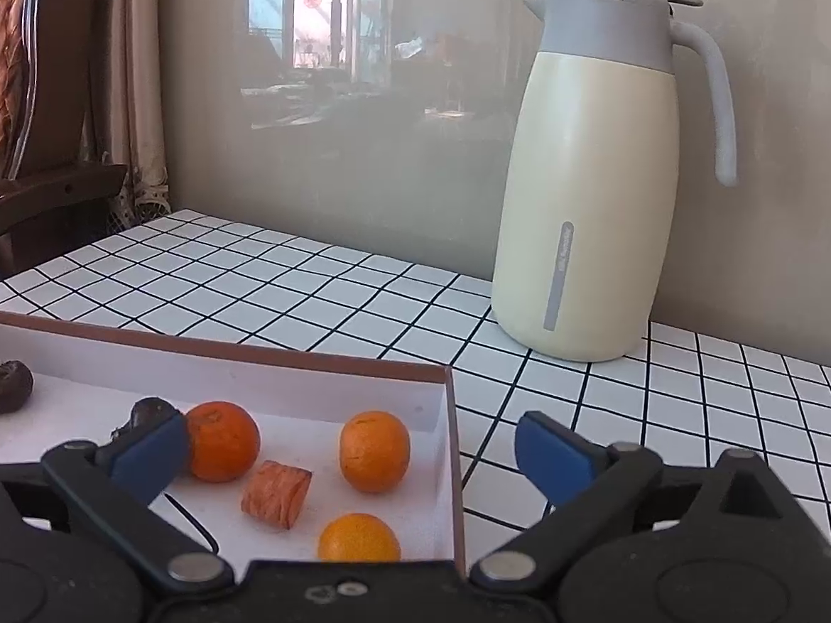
> If you stood in front of the camera facing into its lens, which hand would be on the side of the cream thermos jug: left or right?
left
> For someone opposite the camera, to bring the cream thermos jug closer to the orange fruit at (372, 441), should I say move it to your right or left?
right
> In pixel coordinates with the origin at the top-left and y increasing downward, which has the smaller y value: the orange fruit at (372, 441) or the cream thermos jug?
the cream thermos jug
